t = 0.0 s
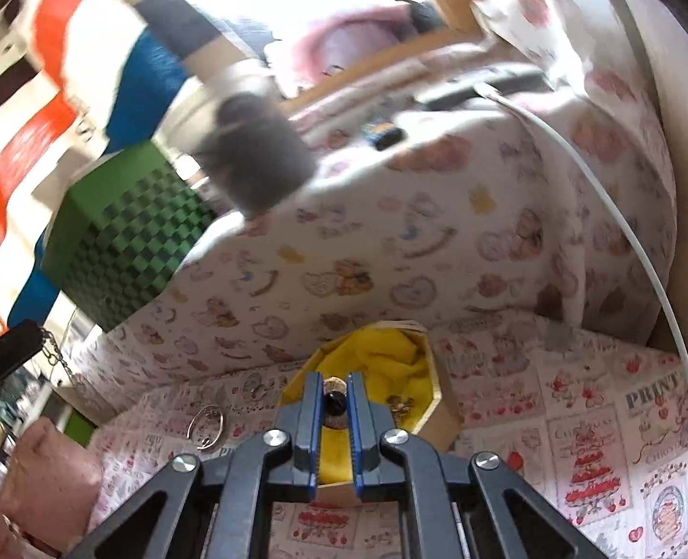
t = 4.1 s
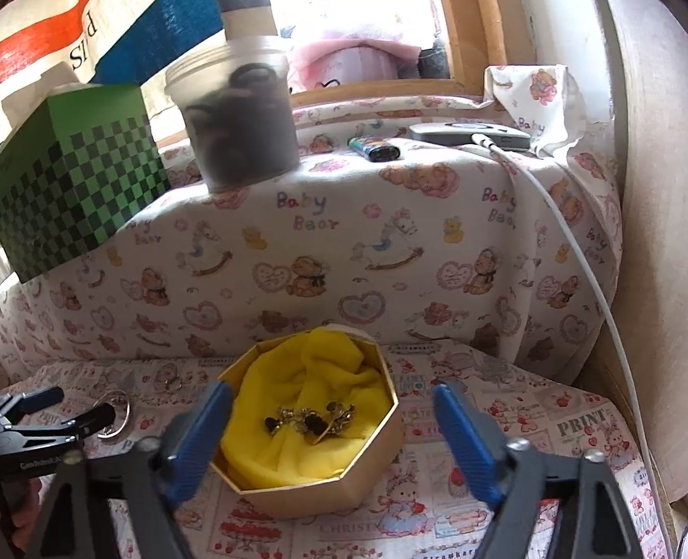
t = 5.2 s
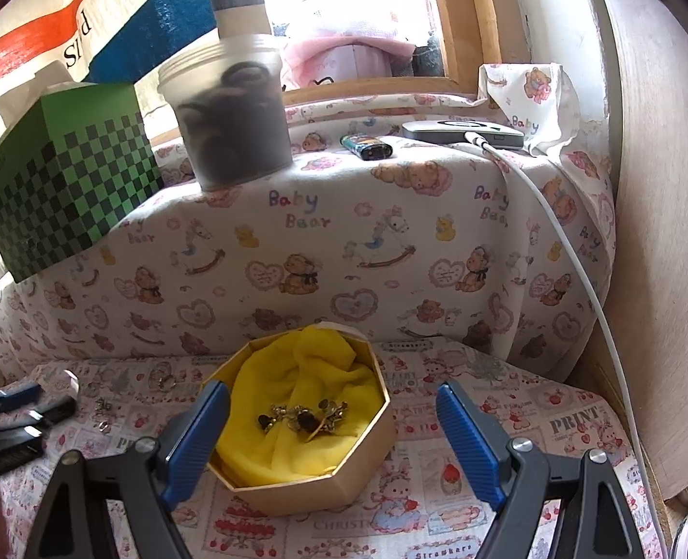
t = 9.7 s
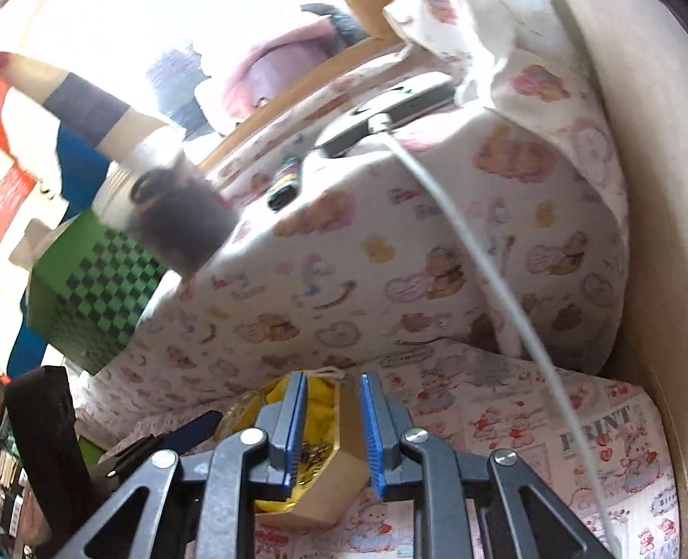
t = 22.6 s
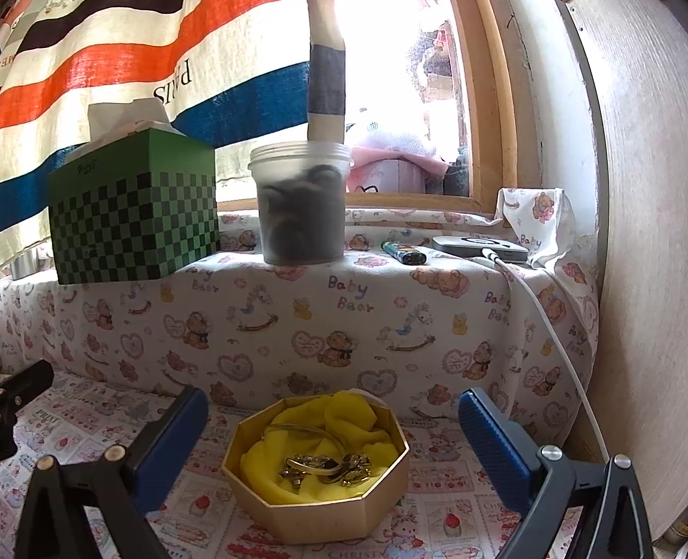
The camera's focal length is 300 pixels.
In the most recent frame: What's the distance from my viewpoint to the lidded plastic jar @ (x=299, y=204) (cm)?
The lidded plastic jar @ (x=299, y=204) is at a depth of 24.1 centimetres.
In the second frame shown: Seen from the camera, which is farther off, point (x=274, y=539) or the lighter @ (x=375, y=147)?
Looking at point (x=274, y=539) and the lighter @ (x=375, y=147), the one further back is the lighter @ (x=375, y=147).
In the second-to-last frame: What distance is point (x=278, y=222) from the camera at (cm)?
The distance between the camera and point (x=278, y=222) comes out to 16.7 centimetres.
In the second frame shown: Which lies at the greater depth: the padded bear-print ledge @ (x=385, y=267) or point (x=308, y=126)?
For the padded bear-print ledge @ (x=385, y=267) versus point (x=308, y=126), the deeper object is point (x=308, y=126).
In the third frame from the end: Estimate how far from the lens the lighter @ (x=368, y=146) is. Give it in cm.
The estimated depth of the lighter @ (x=368, y=146) from the camera is 18.2 centimetres.
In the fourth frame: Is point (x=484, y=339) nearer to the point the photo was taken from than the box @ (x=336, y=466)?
no
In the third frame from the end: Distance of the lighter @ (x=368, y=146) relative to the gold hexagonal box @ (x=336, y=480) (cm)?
The gold hexagonal box @ (x=336, y=480) and the lighter @ (x=368, y=146) are 19.3 centimetres apart.
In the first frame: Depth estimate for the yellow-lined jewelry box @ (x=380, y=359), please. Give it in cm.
The yellow-lined jewelry box @ (x=380, y=359) sits 19.6 centimetres from the camera.
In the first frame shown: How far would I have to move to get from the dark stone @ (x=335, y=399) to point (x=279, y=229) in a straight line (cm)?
distance from the dark stone @ (x=335, y=399) to point (x=279, y=229) is roughly 12.1 centimetres
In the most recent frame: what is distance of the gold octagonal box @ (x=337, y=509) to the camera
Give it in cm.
Relative to the camera, the gold octagonal box @ (x=337, y=509) sits at a depth of 12.0 centimetres.
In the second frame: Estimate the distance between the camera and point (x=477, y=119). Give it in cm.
Judging by eye, point (x=477, y=119) is 24.2 centimetres from the camera.
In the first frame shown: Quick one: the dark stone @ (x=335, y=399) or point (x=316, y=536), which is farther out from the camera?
Out of point (x=316, y=536) and the dark stone @ (x=335, y=399), the one further from the camera is point (x=316, y=536).
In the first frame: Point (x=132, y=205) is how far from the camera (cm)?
The depth of point (x=132, y=205) is 21.7 centimetres.
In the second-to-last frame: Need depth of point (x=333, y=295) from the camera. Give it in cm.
Looking through the camera, point (x=333, y=295) is about 19.3 centimetres away.
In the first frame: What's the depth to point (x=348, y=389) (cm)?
Along the camera's viewing axis, point (x=348, y=389) is 10.6 centimetres out.
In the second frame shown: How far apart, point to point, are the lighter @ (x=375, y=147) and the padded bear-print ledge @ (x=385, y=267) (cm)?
Straight-line distance, the lighter @ (x=375, y=147) to the padded bear-print ledge @ (x=385, y=267): 8.2 centimetres.
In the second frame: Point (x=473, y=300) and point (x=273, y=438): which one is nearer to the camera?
Measured from the camera, the closer of point (x=473, y=300) and point (x=273, y=438) is point (x=273, y=438).
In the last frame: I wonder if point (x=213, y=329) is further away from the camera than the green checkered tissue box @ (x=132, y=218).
yes
